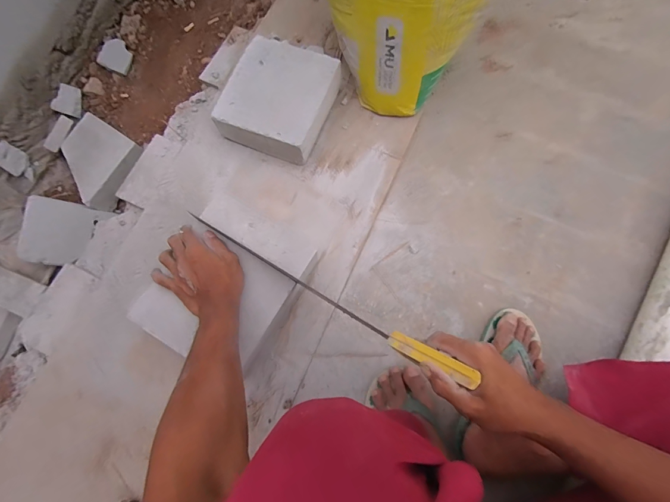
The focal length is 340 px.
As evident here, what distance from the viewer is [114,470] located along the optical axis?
0.506 meters

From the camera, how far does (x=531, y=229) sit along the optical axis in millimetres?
627

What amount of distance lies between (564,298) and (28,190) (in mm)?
1210

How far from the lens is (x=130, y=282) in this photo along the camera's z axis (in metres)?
0.585

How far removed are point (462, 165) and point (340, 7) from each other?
1.145 feet

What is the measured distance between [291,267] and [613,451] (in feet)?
1.361

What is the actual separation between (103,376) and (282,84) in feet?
1.863

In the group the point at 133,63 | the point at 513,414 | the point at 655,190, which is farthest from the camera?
the point at 133,63

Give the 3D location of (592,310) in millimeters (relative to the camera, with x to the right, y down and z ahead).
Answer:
(442, 101, 583)

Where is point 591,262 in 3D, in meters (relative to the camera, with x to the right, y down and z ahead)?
(0.456, 0.020, 0.605)

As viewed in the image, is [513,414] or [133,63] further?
[133,63]

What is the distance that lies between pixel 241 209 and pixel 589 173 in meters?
0.649

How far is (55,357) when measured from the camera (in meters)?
0.562

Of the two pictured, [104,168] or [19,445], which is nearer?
[19,445]

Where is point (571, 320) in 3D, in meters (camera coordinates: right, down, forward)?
(0.405, 0.120, 0.583)

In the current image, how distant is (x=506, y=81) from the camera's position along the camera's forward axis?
689 millimetres

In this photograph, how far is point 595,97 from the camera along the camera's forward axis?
687mm

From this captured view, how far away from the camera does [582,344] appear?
574mm

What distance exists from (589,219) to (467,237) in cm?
23.2

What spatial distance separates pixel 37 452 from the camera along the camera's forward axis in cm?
51.9

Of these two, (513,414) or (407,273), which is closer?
(513,414)

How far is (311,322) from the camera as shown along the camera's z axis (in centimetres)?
58.2

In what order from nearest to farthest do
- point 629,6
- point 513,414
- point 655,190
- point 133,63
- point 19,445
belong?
point 513,414 → point 19,445 → point 655,190 → point 629,6 → point 133,63
